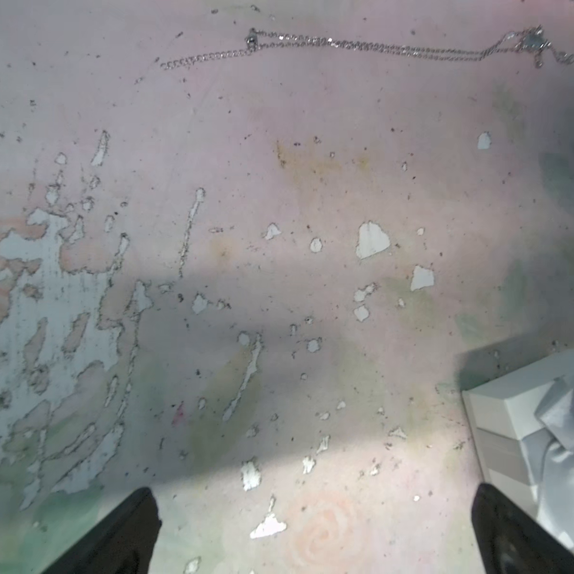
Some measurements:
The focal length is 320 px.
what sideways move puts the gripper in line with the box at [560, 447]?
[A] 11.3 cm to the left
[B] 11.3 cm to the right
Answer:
B
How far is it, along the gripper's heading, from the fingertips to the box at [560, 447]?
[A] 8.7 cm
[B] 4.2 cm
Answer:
B
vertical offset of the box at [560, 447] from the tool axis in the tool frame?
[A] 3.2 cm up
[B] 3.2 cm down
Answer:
B
